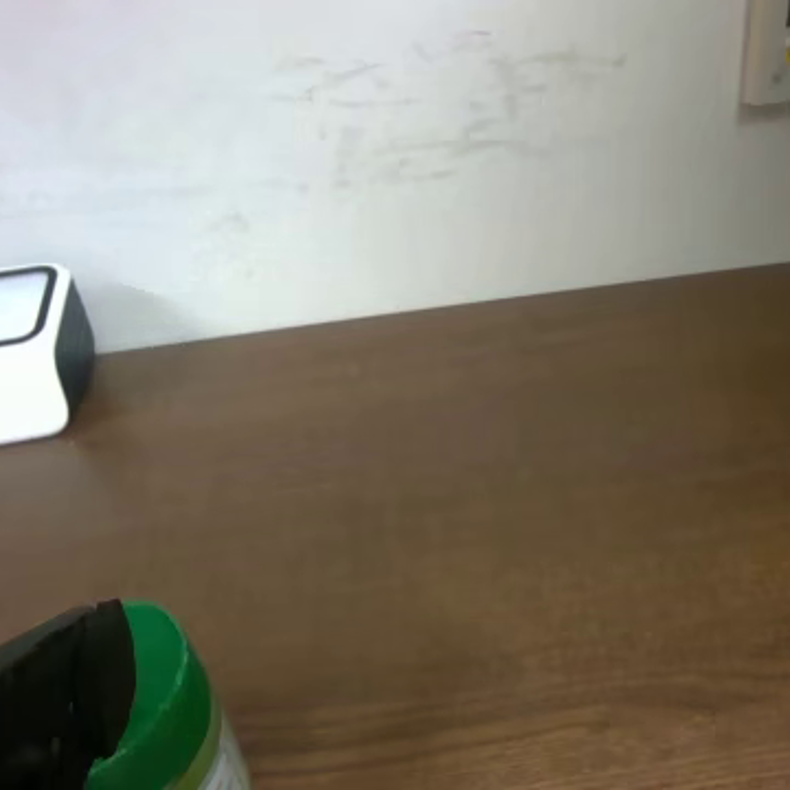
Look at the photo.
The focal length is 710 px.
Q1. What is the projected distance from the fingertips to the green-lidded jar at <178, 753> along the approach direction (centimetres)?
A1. Approx. 5.8cm

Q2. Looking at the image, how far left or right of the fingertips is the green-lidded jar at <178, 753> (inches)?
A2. Left 3.0in

